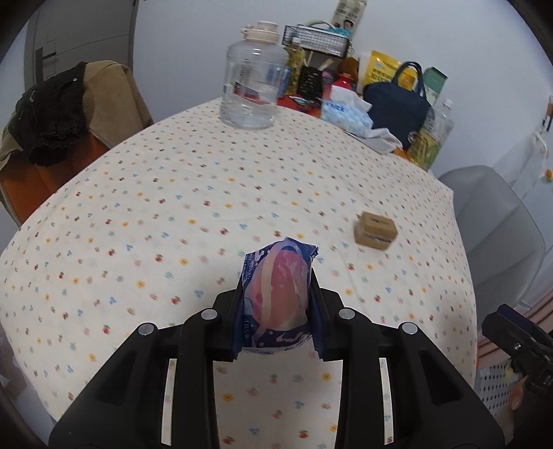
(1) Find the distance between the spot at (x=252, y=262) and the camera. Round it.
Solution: around 11 centimetres
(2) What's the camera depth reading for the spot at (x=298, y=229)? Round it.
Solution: around 24 centimetres
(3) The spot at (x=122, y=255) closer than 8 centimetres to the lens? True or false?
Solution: false
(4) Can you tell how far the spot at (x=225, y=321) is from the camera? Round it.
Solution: around 8 centimetres
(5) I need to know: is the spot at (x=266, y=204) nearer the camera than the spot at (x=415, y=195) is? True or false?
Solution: true
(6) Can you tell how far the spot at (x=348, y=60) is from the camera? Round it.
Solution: around 65 centimetres
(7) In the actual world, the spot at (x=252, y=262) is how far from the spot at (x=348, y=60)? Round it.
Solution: around 92 centimetres
